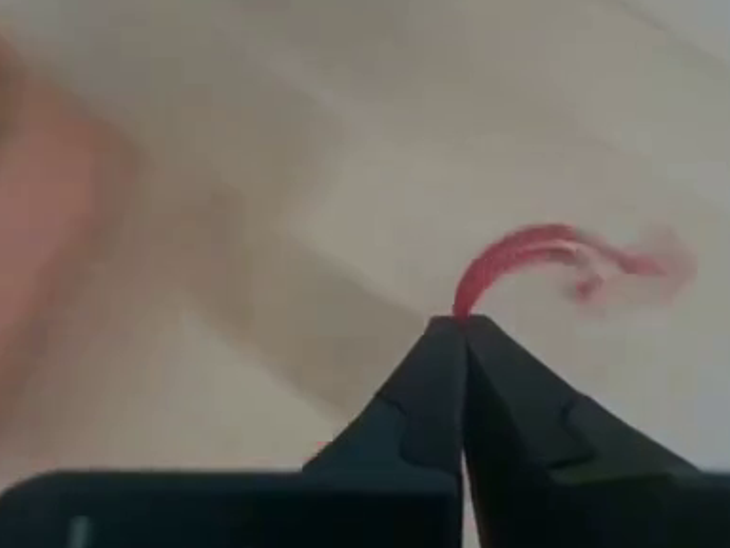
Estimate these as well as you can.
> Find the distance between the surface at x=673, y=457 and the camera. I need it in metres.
0.062m
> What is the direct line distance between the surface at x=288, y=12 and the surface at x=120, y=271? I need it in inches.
4.9in
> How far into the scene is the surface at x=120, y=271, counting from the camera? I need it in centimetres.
25.1cm
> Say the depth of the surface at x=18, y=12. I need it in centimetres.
26.8cm
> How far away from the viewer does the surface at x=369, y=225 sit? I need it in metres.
0.238m
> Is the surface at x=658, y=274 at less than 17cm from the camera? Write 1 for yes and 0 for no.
0
